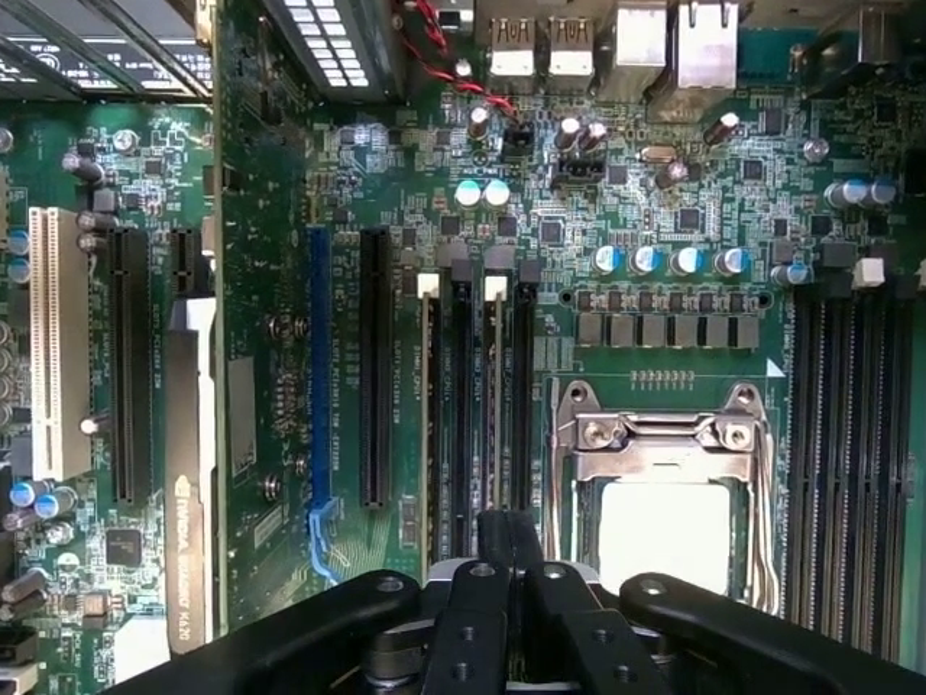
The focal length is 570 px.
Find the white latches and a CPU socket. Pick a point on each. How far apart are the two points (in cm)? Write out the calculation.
White latches: pixel (430, 284), depth ≈ 17.1 cm
CPU socket: pixel (659, 494), depth ≈ 18.6 cm
Gap across the image ≈ 10.0 cm
Depth gap = 18.6 − 17.1 = 1.5 cm
Straight-line distance = √(gap across the image² + depth gap²) = √(10.0² + 1.5²) = 10.1 cm
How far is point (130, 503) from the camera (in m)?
0.18
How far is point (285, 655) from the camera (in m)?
0.08
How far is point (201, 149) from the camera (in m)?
0.19
